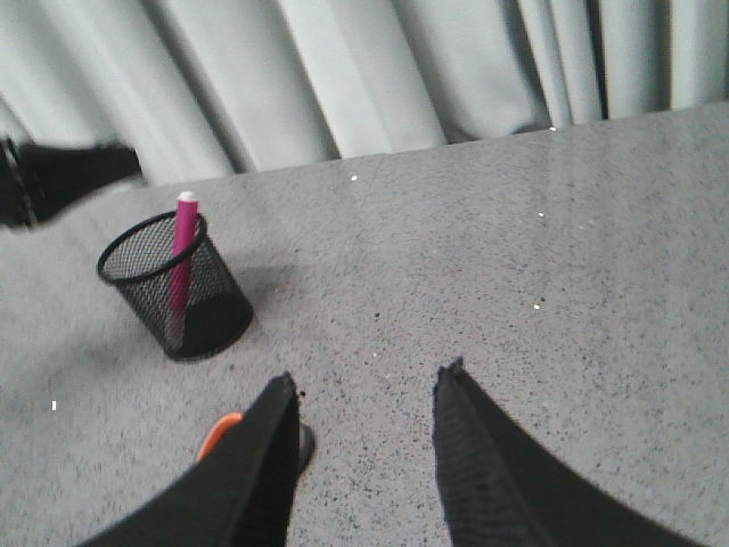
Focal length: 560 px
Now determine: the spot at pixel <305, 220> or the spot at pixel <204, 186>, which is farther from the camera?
The spot at pixel <204, 186>
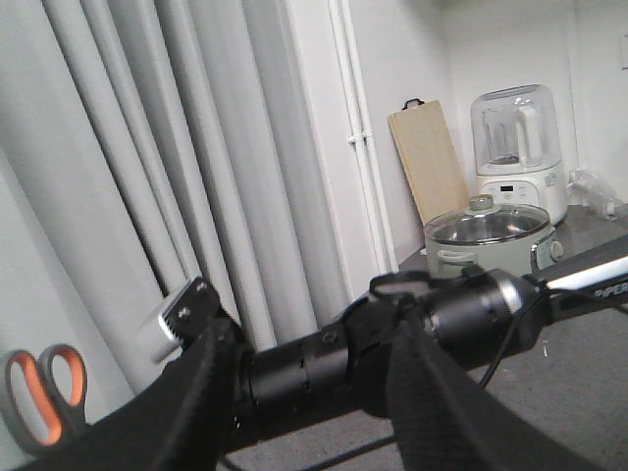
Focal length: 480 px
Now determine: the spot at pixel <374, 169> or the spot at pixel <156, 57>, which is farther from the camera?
The spot at pixel <374, 169>
